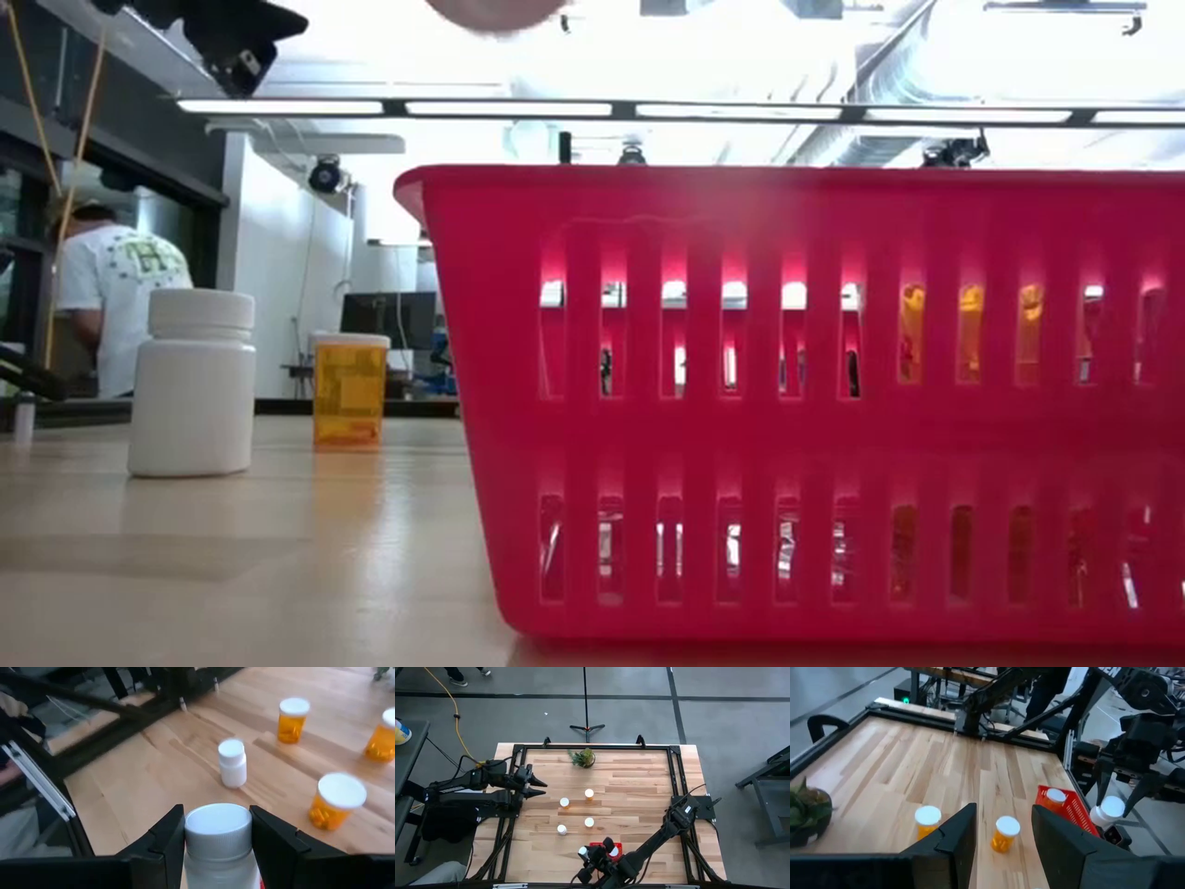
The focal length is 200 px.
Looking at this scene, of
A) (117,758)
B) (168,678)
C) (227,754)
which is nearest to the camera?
(227,754)

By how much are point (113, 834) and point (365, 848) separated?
33.6 centimetres

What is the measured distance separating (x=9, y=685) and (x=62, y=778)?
0.176 m

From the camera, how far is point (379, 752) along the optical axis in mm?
289

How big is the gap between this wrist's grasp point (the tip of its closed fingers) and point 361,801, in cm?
17.7

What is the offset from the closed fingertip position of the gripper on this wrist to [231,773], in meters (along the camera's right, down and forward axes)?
(0.033, -0.026, 0.183)

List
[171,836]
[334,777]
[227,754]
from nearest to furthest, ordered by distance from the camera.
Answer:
[171,836] < [334,777] < [227,754]

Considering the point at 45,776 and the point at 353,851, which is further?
the point at 45,776

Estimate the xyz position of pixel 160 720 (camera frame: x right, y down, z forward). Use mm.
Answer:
(-98, -139, 483)

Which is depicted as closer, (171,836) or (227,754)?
(171,836)

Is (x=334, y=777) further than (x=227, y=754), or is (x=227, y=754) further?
(x=227, y=754)

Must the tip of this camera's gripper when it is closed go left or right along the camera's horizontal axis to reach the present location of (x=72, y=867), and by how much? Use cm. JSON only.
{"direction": "left", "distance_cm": 3.4}

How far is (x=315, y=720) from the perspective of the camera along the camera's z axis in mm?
379

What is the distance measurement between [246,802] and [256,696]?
0.286 m

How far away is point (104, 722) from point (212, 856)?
1.762 ft

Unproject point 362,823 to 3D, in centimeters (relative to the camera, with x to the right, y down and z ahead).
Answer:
(20.4, 5.6, 25.1)

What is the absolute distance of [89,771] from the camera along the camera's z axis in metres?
0.415

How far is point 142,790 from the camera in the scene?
354mm

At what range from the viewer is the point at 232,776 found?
298 millimetres

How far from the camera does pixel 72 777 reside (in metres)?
0.412

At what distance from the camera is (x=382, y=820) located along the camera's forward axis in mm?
248

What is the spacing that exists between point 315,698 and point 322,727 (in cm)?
9.6

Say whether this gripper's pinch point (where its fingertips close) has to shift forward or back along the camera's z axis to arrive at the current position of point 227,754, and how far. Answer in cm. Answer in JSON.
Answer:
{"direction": "forward", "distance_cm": 16.1}

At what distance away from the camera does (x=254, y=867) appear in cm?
9.8

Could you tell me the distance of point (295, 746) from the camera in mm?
349

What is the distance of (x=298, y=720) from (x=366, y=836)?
184 mm

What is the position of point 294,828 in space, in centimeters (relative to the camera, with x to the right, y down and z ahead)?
(3.6, 1.9, 7.7)
